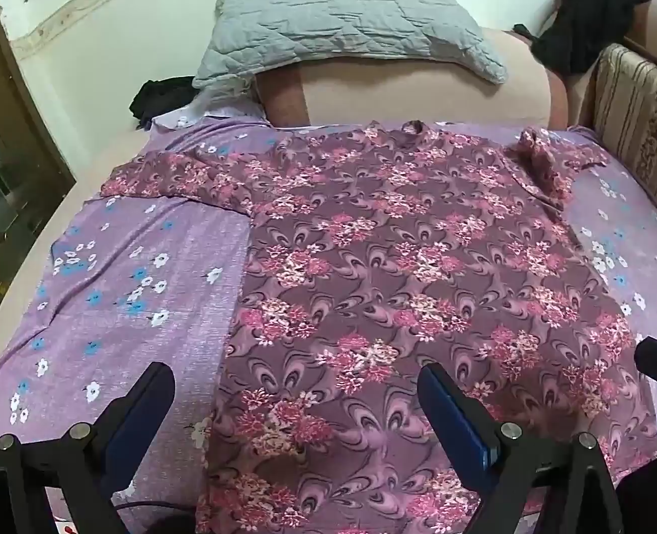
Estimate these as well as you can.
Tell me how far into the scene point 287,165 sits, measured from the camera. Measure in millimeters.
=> 485
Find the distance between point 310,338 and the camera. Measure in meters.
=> 0.280
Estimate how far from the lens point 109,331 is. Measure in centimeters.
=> 29.4
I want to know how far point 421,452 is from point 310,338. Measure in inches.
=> 5.6
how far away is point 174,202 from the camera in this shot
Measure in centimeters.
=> 45.2
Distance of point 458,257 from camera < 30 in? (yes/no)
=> Yes.
